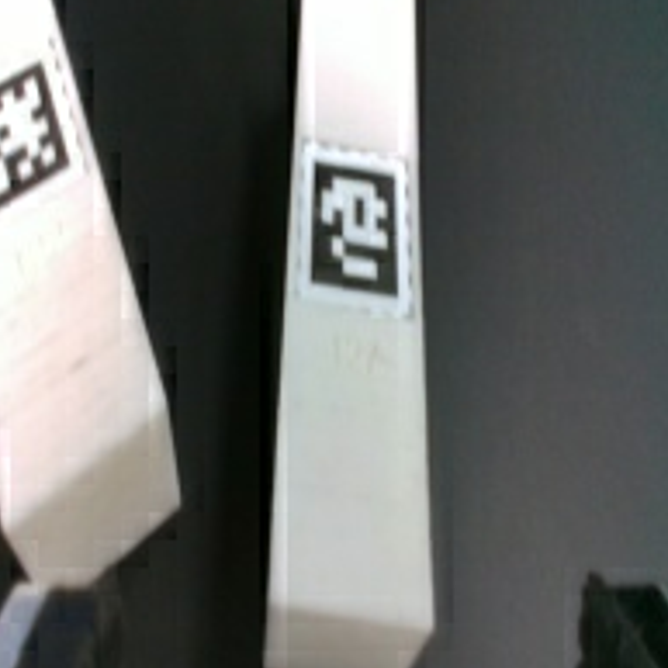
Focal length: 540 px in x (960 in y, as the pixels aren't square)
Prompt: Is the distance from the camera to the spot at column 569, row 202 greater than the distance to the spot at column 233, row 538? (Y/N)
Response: Y

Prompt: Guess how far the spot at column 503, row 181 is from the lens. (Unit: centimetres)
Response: 17.7 centimeters

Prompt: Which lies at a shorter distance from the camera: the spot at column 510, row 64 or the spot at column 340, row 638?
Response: the spot at column 340, row 638

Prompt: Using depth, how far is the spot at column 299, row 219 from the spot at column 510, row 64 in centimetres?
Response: 10.6 centimeters

